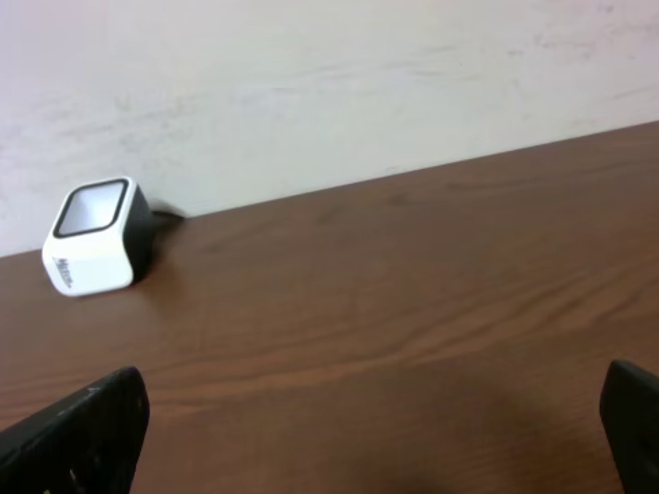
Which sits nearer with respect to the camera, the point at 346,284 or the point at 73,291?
the point at 346,284

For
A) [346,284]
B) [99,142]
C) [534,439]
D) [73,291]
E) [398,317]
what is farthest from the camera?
[99,142]

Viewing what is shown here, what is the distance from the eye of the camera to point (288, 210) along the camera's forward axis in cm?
59.0

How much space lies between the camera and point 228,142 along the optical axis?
57.4 cm

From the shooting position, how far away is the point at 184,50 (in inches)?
20.40

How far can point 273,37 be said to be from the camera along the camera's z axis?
1.688 ft

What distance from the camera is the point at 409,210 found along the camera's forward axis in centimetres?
51.6

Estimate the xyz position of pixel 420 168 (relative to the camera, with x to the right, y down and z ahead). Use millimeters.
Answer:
(126, -108, 602)

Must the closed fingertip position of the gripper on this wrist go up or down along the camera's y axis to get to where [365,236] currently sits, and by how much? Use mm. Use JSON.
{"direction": "up", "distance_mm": 46}

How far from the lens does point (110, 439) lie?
84 mm

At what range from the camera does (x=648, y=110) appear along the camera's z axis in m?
0.572

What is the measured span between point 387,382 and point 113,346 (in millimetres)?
260

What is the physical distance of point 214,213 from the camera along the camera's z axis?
0.629 meters

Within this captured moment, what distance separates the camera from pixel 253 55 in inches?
20.60

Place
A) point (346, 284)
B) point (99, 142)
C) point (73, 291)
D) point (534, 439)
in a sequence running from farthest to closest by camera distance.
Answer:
point (99, 142) → point (73, 291) → point (346, 284) → point (534, 439)

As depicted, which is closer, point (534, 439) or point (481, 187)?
point (534, 439)

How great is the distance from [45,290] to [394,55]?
1.621 feet

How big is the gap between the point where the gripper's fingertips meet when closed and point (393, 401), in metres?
0.211

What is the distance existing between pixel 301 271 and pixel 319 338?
0.352 ft

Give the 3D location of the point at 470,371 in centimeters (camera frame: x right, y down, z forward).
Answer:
(9.6, 8.5, 29.6)

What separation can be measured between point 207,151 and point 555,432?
494mm

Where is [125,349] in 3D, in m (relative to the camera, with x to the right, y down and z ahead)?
(-0.180, 0.091, 0.413)

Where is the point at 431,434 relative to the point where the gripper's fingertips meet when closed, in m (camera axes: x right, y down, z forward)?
(0.054, 0.078, 0.168)

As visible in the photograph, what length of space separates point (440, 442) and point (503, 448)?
3.6 centimetres

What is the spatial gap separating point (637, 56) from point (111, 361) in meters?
0.692

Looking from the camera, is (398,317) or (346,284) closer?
(398,317)

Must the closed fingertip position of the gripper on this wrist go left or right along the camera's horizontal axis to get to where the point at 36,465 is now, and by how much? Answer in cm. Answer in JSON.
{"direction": "left", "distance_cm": 5.0}
